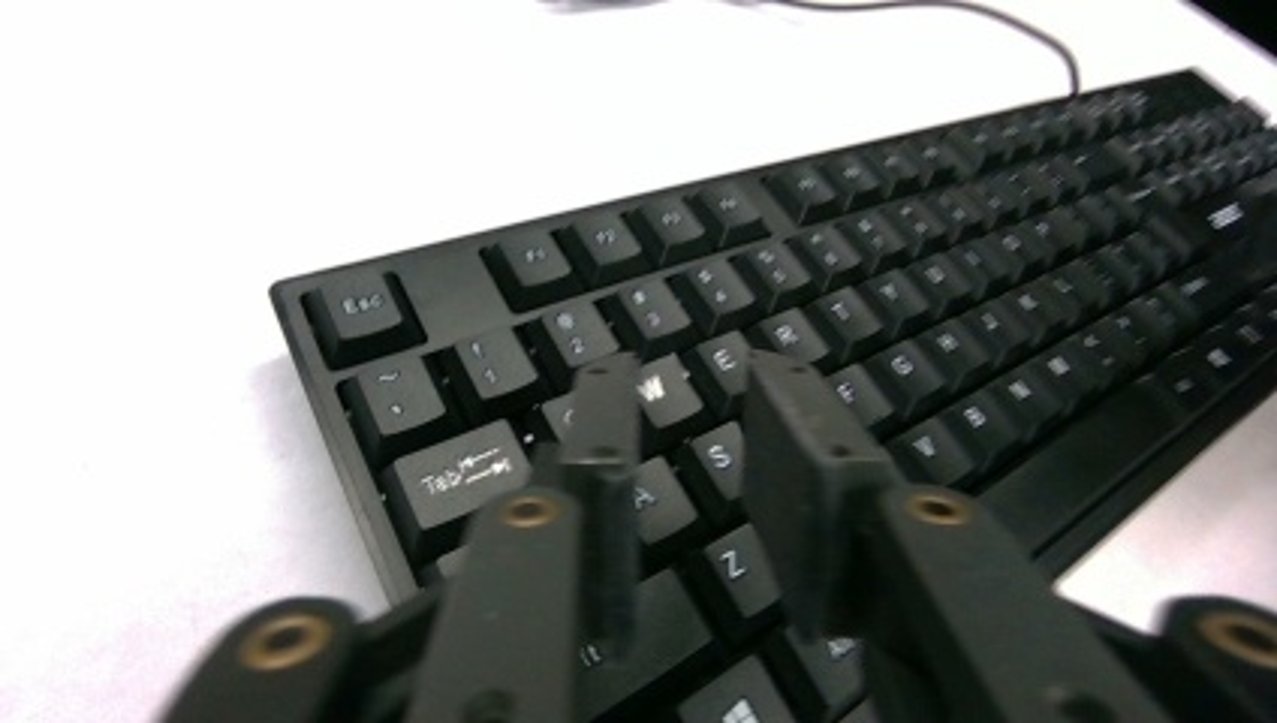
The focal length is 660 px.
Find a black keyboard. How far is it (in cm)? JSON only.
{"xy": [992, 263], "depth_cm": 18.8}
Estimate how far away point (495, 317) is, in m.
0.139
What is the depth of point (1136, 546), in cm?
17.0
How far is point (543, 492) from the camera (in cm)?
7.1
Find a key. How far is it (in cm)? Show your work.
Position in the image: (365, 326)
Edges: (317, 331), (397, 302)
Span in the image = sqrt((397 - 317)**2 + (331 - 302)**2) = 85 px
Actual span ~ 1.6 cm
Distance from the camera = focal length * actual span / span in the image = 660 * 1.6 / 85 = 12.4 cm
